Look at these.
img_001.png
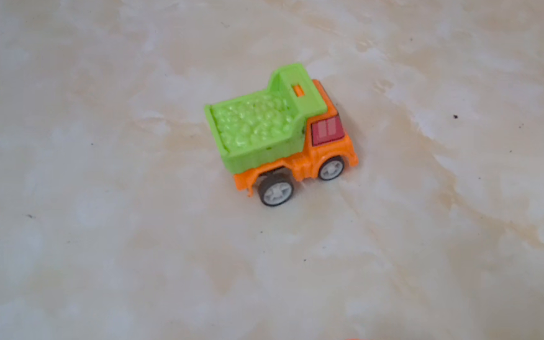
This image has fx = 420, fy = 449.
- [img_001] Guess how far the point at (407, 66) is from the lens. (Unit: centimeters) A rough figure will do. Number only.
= 20
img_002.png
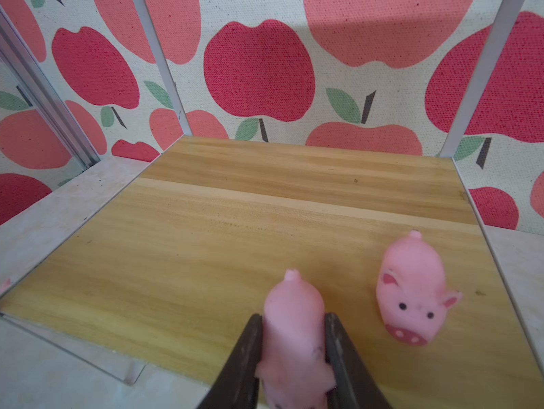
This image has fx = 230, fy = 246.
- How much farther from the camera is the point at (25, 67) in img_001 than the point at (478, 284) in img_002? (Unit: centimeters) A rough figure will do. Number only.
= 11
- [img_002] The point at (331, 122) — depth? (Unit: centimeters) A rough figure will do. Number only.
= 35
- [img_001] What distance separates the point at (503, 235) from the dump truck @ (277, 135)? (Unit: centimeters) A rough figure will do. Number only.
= 9
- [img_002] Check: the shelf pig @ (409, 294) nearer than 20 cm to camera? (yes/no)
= yes
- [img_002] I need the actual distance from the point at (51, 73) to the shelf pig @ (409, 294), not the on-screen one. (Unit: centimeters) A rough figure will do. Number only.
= 72
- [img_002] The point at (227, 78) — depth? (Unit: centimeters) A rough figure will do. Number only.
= 37
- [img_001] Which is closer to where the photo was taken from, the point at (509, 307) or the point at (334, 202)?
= point at (509, 307)
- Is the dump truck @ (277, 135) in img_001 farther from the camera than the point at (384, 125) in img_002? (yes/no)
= no
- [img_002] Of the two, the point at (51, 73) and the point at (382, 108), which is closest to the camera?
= point at (382, 108)
